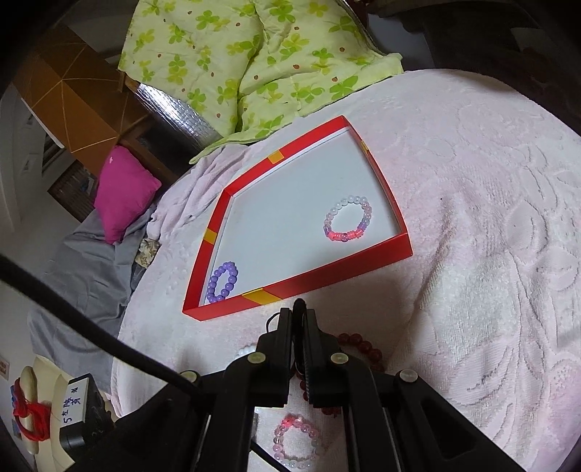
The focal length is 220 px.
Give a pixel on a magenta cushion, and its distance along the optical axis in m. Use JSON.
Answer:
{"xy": [121, 194], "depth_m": 0.699}

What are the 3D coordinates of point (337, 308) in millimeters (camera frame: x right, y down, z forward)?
(34, 42, 173)

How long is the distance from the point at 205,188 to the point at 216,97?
0.450m

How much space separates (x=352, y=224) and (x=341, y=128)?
0.692 feet

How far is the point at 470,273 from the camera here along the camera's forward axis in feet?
0.398

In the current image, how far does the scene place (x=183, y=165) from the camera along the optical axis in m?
0.960

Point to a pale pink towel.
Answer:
(490, 254)

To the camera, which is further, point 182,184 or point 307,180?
point 182,184

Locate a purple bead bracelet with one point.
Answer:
(222, 282)

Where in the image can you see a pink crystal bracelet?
(296, 440)

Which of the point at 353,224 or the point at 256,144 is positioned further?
the point at 256,144

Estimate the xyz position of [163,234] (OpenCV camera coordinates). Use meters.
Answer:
(-0.456, -0.077, 0.680)

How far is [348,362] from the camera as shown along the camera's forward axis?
75 millimetres

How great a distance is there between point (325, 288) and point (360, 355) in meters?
0.068

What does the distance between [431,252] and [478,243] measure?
42 mm

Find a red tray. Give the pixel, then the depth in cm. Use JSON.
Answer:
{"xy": [326, 271], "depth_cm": 16.9}

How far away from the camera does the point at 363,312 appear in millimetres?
158

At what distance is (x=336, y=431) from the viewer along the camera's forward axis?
117 millimetres

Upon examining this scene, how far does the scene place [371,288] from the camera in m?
0.165

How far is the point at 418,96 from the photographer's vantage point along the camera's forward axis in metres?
0.276

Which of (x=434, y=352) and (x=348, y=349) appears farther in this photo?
(x=348, y=349)

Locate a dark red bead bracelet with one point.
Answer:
(363, 344)

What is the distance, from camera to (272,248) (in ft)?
0.840
